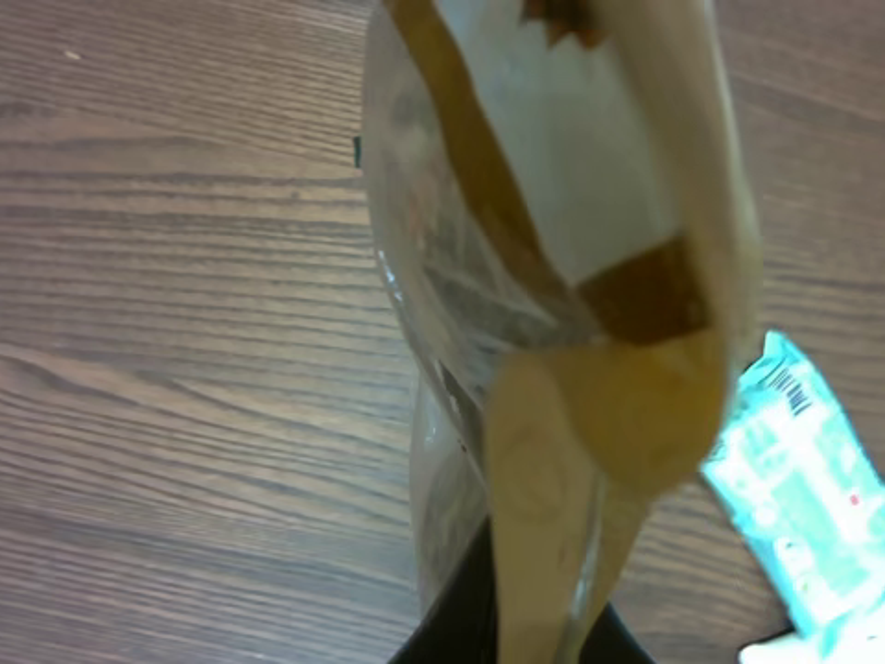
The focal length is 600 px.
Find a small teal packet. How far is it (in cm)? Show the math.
Pixel: (841, 543)
Endpoints: (740, 532), (861, 449)
Apparent size = √((861 - 740)² + (532 - 449)²) = 147 px
Real size ≈ 7.0 cm
Depth = focal length · real size / apparent size = 600 · 7.0 / 147 = 28.6 cm
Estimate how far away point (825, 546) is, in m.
0.276
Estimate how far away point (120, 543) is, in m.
0.278
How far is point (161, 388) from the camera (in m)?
0.287
